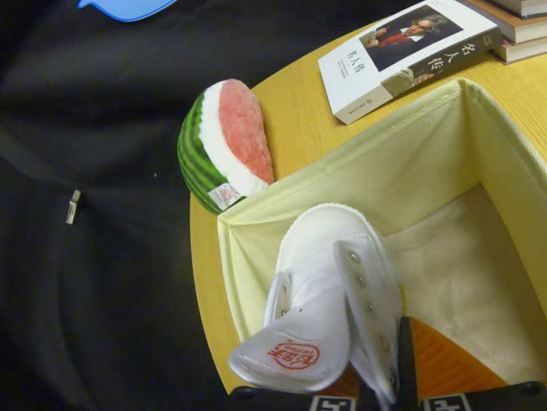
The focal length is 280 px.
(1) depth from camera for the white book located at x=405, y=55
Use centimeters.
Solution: 29.7 centimeters
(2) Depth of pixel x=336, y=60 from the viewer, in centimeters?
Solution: 40.3 centimeters
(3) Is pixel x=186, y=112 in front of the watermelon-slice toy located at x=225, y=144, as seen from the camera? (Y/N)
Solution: N
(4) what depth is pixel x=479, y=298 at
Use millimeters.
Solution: 211 millimeters
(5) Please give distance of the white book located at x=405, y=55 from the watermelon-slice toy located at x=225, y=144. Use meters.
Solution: 0.282 meters
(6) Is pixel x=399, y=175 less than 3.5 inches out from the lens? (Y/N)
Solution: N
